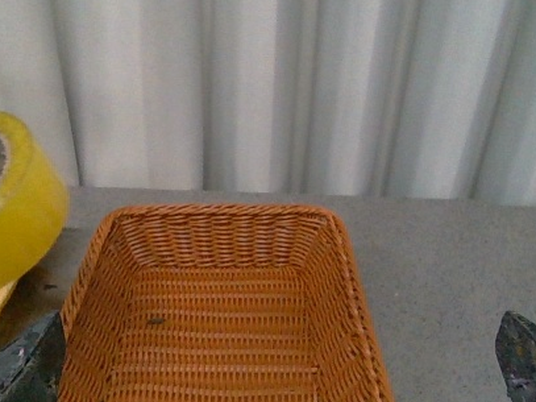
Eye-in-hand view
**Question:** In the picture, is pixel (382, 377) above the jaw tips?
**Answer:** no

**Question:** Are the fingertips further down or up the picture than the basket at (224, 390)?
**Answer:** up

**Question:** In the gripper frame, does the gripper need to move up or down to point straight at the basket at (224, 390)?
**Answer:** down

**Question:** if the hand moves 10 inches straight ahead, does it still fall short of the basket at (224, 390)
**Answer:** no

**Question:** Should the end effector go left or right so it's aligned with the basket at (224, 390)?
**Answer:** left

